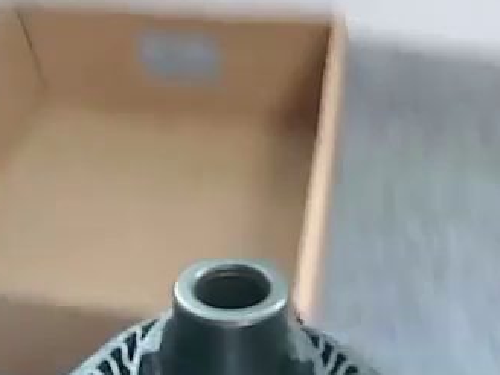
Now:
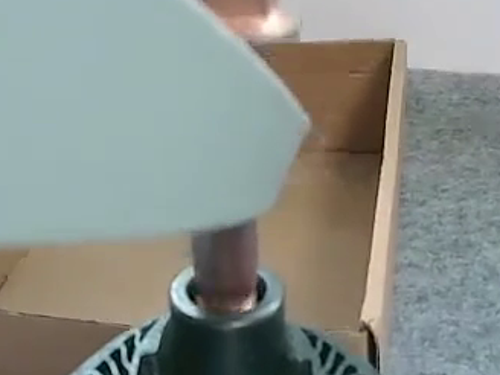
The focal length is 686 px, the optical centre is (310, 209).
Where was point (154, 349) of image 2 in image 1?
on the gripper
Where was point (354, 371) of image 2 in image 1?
on the gripper
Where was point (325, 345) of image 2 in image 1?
on the gripper
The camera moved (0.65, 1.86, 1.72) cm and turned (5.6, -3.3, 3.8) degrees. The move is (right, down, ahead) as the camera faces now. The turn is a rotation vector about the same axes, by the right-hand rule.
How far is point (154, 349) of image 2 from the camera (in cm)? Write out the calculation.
In image 1: it moves with the camera, so can't triangulate
Depth by eye ≈ 11.1 cm
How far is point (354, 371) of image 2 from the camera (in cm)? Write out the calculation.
In image 1: it moves with the camera, so can't triangulate
Depth by eye ≈ 10.6 cm
